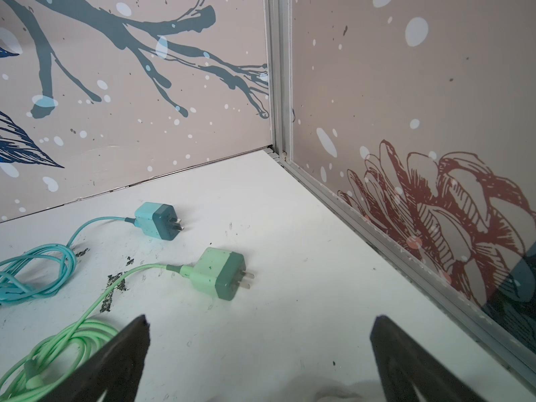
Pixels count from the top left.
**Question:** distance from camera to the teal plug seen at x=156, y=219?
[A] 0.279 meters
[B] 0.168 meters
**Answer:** [A]

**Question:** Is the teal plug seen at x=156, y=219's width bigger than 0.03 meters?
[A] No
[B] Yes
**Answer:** [B]

